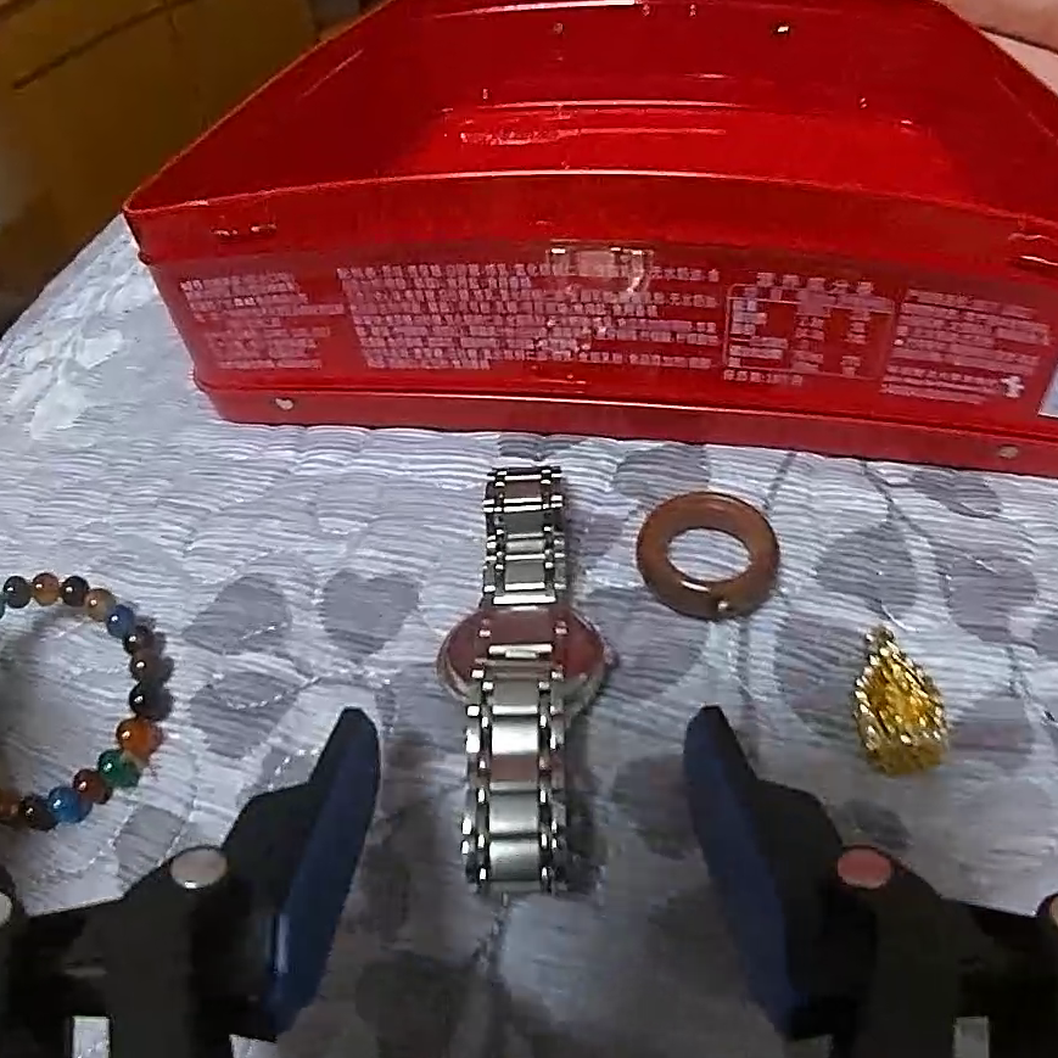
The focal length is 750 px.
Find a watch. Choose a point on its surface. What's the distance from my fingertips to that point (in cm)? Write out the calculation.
Where the fingertips would meet: at (539, 753), depth ≈ 12.9 cm
Watch: at (527, 661), depth ≈ 13.1 cm
Forward = object depth - fingertip depth = 13.1 - 12.9 = 0.2 cm
Right of the fingertips ≈ -0.2 cm
Down from the fingertips ≈ -1.6 cm
Distance = sqrt(forward^2 + right^2 + down^2) = sqrt(0.2^2 + (-0.2)^2 + (-1.6)^2) = 1.6 cm
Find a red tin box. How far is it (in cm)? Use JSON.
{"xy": [716, 211], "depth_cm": 12.3}
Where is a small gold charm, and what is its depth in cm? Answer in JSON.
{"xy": [899, 705], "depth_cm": 12.4}
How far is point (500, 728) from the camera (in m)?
0.123
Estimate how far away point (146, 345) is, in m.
0.229
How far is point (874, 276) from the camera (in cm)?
12.6
